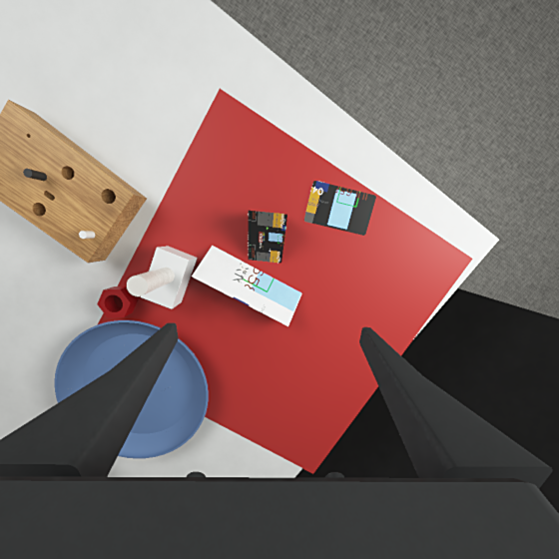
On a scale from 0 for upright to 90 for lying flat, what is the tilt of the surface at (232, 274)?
55°
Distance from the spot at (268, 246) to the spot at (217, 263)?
7.2cm
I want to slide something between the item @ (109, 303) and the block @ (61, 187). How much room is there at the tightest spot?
3.7cm
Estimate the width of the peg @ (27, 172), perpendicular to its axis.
1.0cm
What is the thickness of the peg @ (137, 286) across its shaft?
2.1cm
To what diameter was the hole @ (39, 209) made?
1.6cm
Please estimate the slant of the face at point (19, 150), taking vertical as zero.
90°
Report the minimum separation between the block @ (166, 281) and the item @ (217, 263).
0.9cm
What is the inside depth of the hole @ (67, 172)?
1.5cm
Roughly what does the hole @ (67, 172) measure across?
1.5cm
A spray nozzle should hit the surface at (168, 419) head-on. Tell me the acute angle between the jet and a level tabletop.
90°
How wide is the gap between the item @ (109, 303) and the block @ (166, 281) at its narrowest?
2.4cm
